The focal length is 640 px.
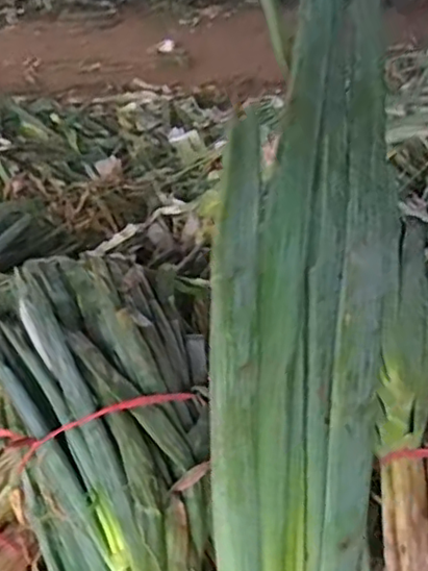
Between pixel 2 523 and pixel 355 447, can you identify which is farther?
pixel 2 523

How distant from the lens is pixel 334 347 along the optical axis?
0.998 feet

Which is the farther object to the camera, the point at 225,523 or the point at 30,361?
the point at 30,361

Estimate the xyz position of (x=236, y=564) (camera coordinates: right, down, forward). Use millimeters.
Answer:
(10, 118, 259)

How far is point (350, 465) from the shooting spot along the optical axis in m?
0.286

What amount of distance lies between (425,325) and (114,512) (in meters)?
0.471

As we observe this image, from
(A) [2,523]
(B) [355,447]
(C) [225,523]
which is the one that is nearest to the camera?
(C) [225,523]

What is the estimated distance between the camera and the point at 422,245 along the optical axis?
3.135ft

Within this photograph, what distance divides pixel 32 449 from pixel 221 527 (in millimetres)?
638

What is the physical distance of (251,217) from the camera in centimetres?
29.0

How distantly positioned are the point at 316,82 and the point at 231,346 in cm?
14.8

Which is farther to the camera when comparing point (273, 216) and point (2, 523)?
point (2, 523)

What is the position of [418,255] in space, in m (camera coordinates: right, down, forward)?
(0.310, -0.044, 0.941)

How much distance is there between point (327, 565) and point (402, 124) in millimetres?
1636

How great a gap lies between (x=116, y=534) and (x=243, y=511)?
52.4 cm

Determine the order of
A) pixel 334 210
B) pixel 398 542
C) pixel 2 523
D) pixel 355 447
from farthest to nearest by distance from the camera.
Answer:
pixel 2 523
pixel 398 542
pixel 334 210
pixel 355 447

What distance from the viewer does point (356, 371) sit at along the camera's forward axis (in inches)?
11.81

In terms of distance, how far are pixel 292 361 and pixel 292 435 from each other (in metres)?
0.034

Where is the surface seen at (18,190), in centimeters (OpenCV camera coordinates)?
(-51.1, -24.3, 184.7)

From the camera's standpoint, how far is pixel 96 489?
77.4cm

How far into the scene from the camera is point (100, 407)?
33.01 inches

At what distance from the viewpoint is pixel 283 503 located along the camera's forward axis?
0.275 m

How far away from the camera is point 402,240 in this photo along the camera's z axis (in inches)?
37.76
